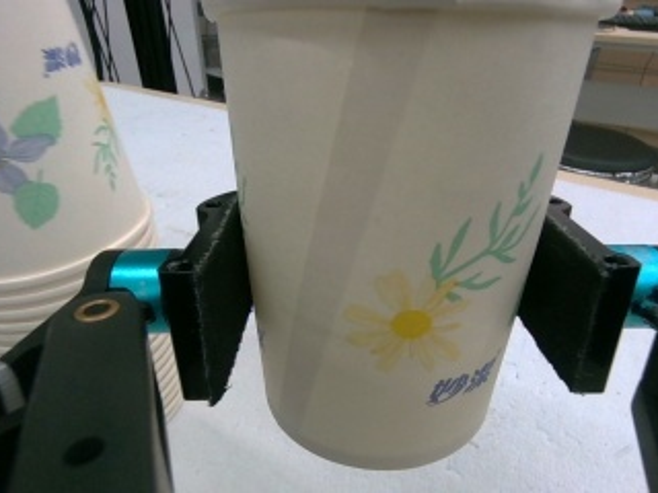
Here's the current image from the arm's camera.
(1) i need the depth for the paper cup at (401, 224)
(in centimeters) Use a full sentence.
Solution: Measured from the camera, the paper cup at (401, 224) is 6.3 cm away.
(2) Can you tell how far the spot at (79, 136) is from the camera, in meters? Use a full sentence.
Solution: The depth of the spot at (79, 136) is 0.132 m.
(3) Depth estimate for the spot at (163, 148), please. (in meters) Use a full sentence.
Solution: The camera sees the spot at (163, 148) at a depth of 0.471 m.
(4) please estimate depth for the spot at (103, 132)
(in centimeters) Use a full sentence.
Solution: The distance from the camera to the spot at (103, 132) is 14.2 cm.
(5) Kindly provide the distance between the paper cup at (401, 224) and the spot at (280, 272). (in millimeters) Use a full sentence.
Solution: In the real scene, the paper cup at (401, 224) and the spot at (280, 272) are separated by 23 mm, point to point.
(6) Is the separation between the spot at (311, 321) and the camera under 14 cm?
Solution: Yes.
